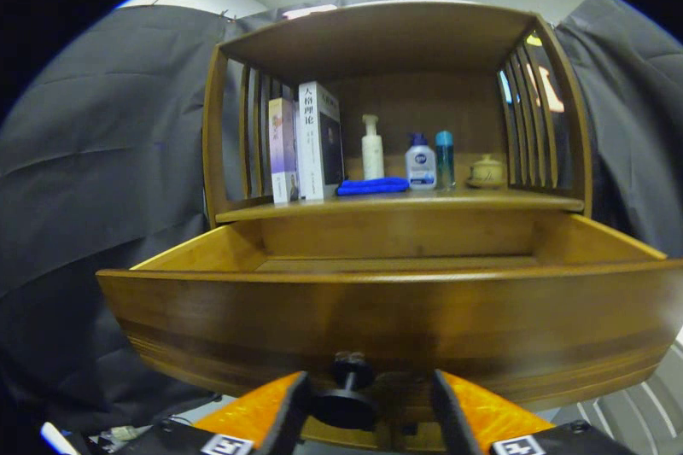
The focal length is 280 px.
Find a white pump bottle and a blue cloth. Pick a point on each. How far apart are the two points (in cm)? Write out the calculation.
White pump bottle: pixel (372, 148), depth ≈ 53.3 cm
Blue cloth: pixel (372, 186), depth ≈ 50.3 cm
Difference across the image ≈ 10.8 cm
Depth difference = 53.3 - 50.3 = 3.0 cm
Distance = √(difference across the image² + depth difference²) = √(10.8² + 3.0²) = 11.2 cm
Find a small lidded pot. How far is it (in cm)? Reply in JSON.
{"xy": [486, 172], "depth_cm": 51.3}
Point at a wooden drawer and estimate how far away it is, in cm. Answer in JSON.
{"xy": [406, 323], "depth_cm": 14.6}
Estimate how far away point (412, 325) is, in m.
0.146
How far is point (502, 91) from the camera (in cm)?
49.5
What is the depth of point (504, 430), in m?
0.078
